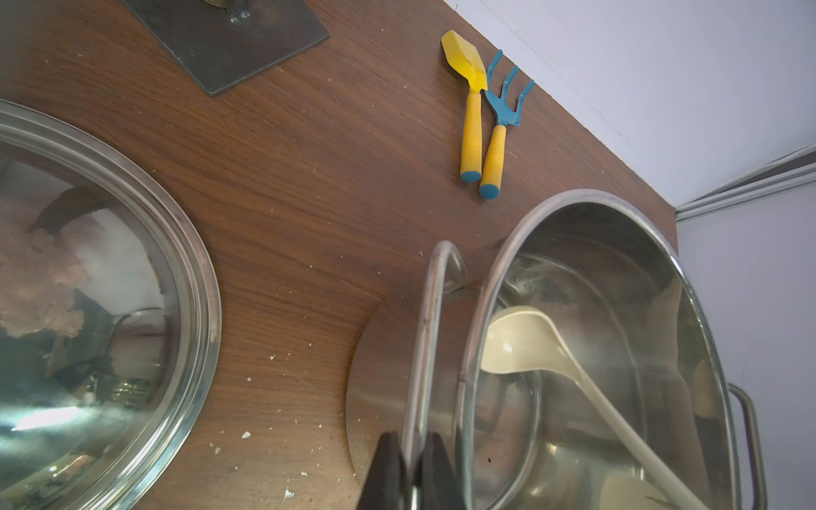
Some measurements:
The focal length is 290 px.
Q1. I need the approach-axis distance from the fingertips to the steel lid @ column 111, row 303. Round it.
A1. 10 cm in the pointing direction.

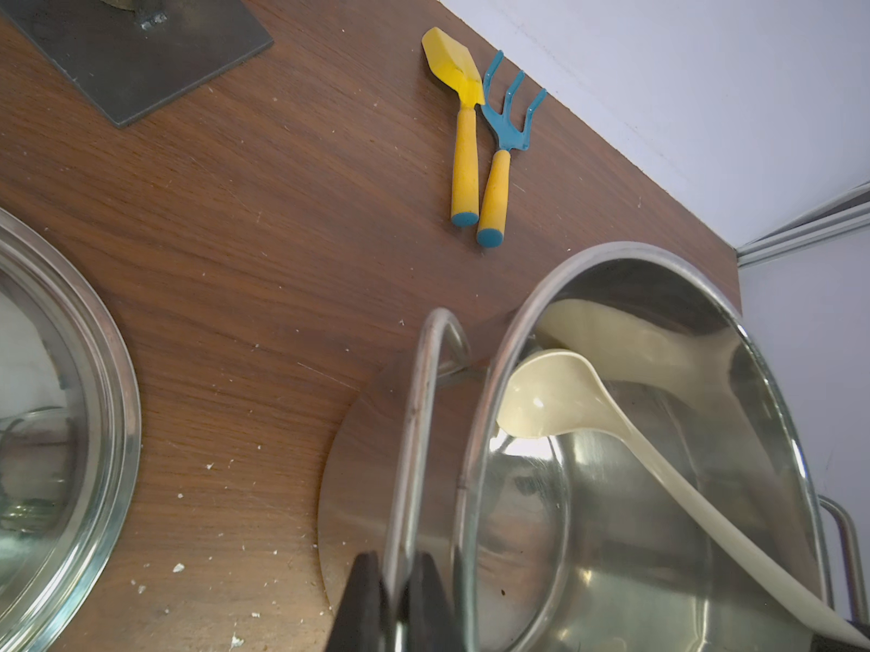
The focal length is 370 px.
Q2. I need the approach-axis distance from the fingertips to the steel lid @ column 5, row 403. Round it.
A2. 9 cm in the pointing direction.

